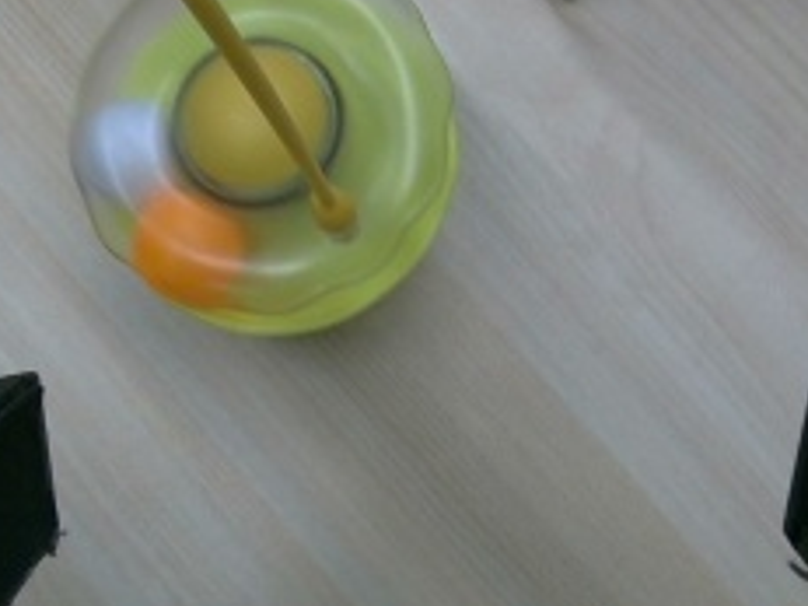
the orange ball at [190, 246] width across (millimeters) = 24
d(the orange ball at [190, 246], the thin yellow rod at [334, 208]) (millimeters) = 32
